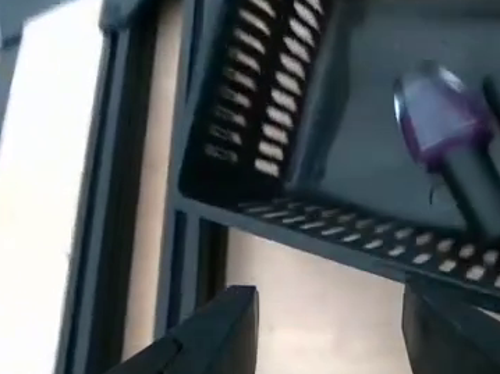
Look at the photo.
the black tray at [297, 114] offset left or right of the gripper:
left 0.6 centimeters
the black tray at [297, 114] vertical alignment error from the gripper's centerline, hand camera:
up 3.0 centimeters
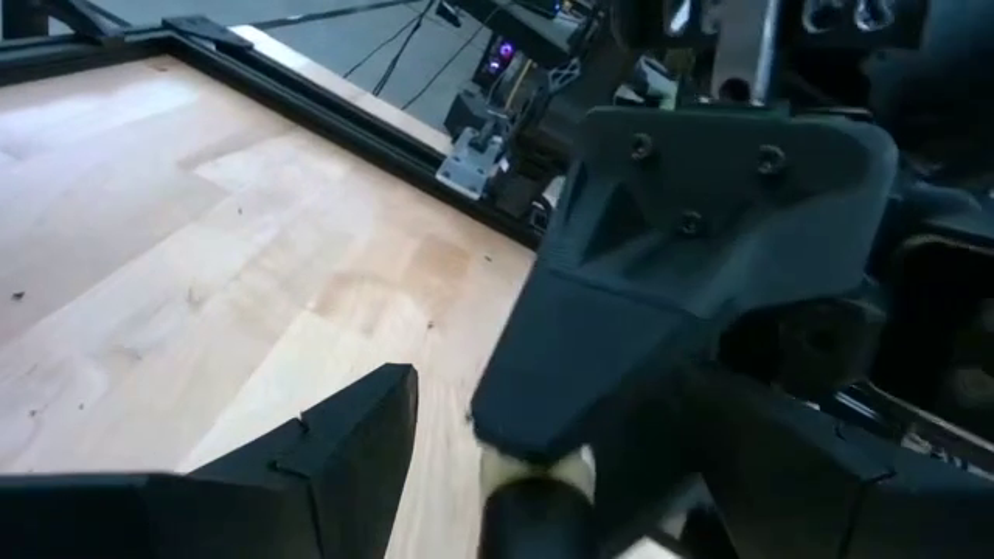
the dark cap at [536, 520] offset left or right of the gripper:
left 0.5 centimeters
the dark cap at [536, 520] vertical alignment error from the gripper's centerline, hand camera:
down 0.3 centimeters
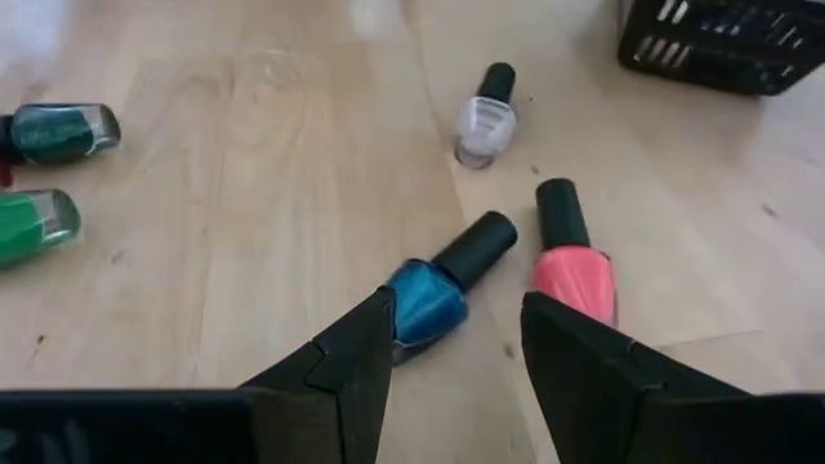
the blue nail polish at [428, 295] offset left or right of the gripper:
left 0.7 centimeters
